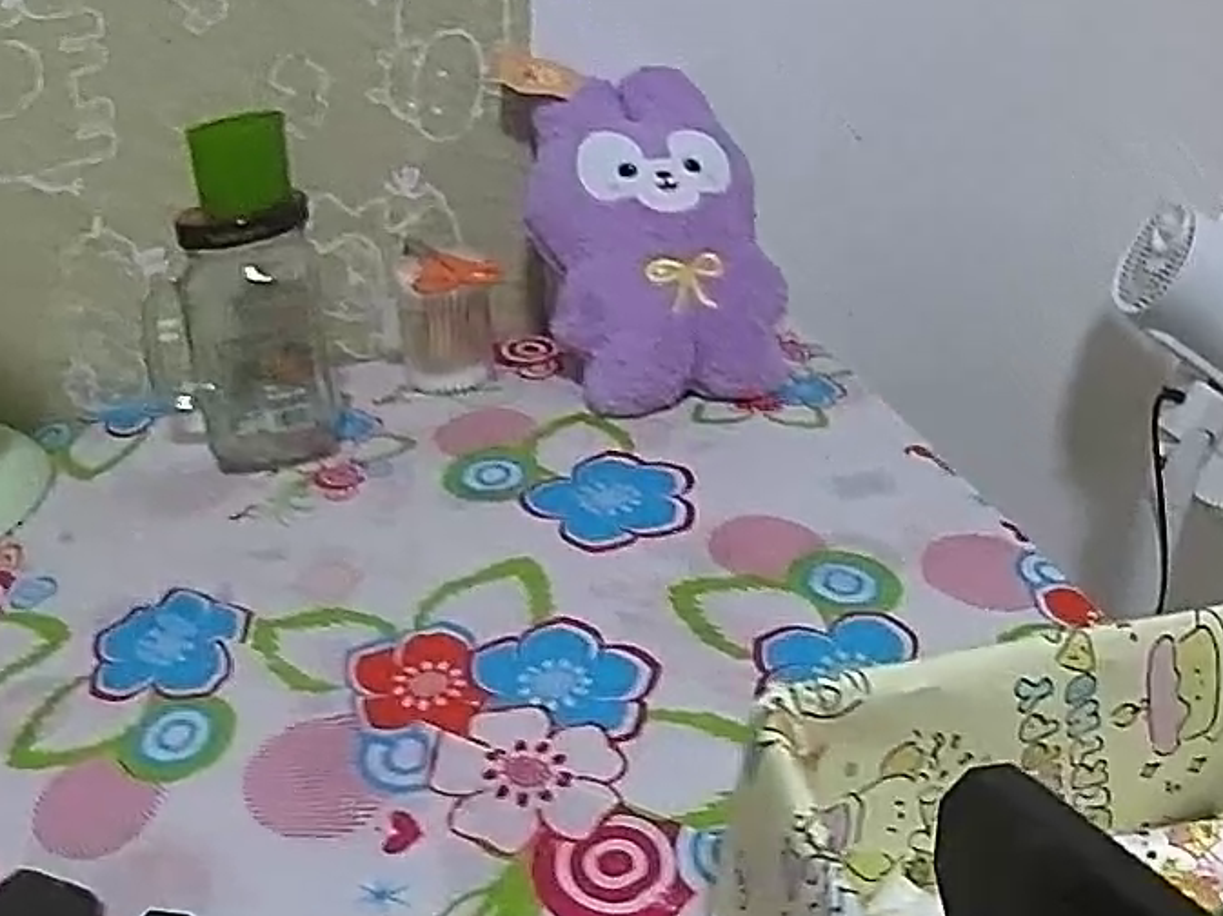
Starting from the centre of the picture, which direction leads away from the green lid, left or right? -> right
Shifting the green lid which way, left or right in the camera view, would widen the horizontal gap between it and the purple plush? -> left
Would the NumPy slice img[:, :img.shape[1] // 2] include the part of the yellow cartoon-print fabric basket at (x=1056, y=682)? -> no
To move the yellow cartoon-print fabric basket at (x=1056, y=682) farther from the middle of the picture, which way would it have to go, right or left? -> right
